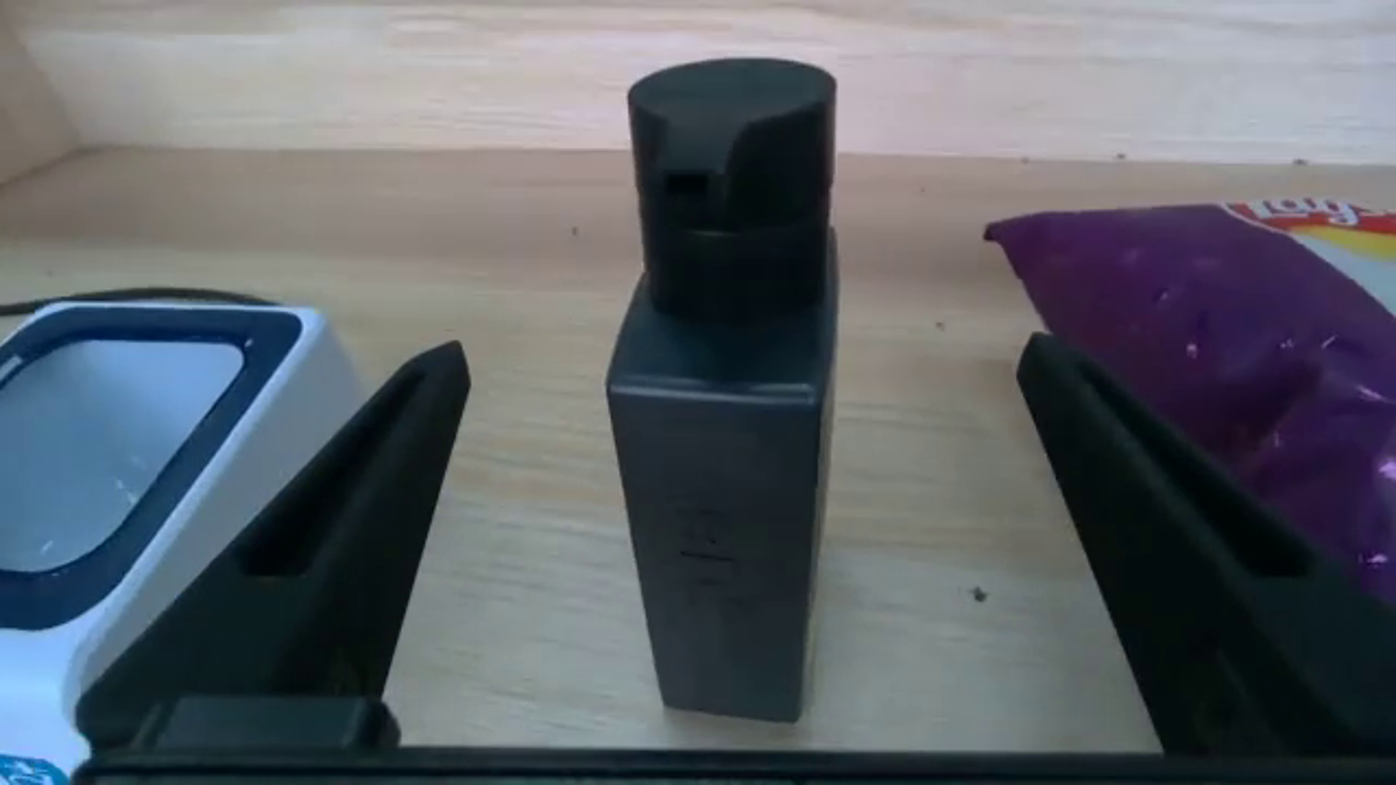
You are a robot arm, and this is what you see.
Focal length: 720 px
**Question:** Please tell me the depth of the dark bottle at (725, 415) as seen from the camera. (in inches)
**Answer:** 4.0 in.

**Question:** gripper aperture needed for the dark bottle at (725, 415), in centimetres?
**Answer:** I'd estimate 3.2 cm.

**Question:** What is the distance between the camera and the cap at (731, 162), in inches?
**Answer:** Roughly 3.7 in.

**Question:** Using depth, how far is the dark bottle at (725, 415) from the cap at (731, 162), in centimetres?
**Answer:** Best guess: 3.5 cm.

